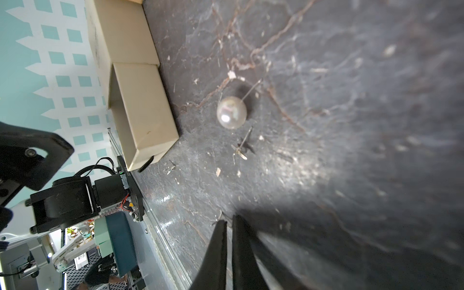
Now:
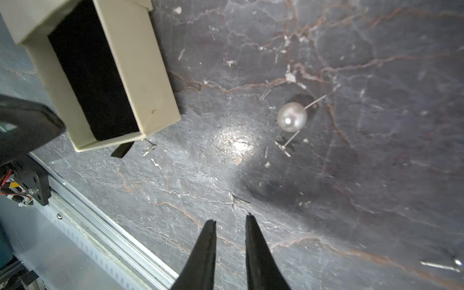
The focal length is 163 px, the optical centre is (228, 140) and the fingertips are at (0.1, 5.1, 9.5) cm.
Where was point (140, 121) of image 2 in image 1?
[135, 140]
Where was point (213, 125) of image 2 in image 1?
[198, 139]
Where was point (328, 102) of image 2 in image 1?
[266, 86]
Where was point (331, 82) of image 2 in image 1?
[262, 63]
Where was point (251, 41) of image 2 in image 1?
[202, 57]
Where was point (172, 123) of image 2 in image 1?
[171, 142]
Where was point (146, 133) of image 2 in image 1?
[138, 148]
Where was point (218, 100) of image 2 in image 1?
[196, 116]
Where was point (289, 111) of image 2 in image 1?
[223, 106]
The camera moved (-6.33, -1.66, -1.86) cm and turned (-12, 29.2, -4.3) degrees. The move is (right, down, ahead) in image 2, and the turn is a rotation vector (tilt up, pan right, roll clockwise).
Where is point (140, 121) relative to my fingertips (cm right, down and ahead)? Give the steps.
Match in image 1: (135, 140)
Lens distortion: small
Corrected for the turn = (135, 140) rotated by (12, -29.2, 4.3) degrees = (-49, 75)
Parallax in x = -49 − 140 = -189 px
Pixels from centre = -49 − 228 = -277 px
Depth = (focal length × move right − pixels from centre × move ahead) / parallax = (163 × (-6.33) − (-277) × (-1.86)) / (-189) = (-1031.79 − 515.22) / (-189) = -1547.01 / (-189) = 8.2 cm
Right of the camera = (x − centre x) × depth / focal length = (140 − 228) × 8.2 / 163 = -4.4 cm
Down from the camera = (y − centre y) × depth / focal length = (121 − 140) × 8.2 / 163 = -1.0 cm
From the fingertips = (right, down, depth) − fingertips = (-4.4, -1.0, 8.2) − (0.1, 5.1, 9.5) = (-4.5, -6.1, -1.3) cm
If I closed now, would that point be between the fingertips? no
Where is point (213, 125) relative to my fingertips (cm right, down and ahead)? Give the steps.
Match in image 1: (198, 139)
Lens distortion: small
Corrected for the turn = (198, 139) rotated by (12, -29.2, 4.3) degrees = (92, 91)
Parallax in x = 92 − 213 = -121 px
Pixels from centre = 92 − 228 = -136 px
Depth = (focal length × move right − pixels from centre × move ahead) / parallax = (163 × (-6.33) − (-136) × (-1.86)) / (-121) = (-1031.79 − 252.96) / (-121) = -1284.75 / (-121) = 10.6 cm
Right of the camera = (x − centre x) × depth / focal length = (213 − 228) × 10.6 / 163 = -1.0 cm
Down from the camera = (y − centre y) × depth / focal length = (125 − 140) × 10.6 / 163 = -1.0 cm
From the fingertips = (right, down, depth) − fingertips = (-1.0, -1.0, 10.6) − (0.1, 5.1, 9.5) = (-1.1, -6.1, 1.1) cm
If I closed now, would that point be between the fingertips? no
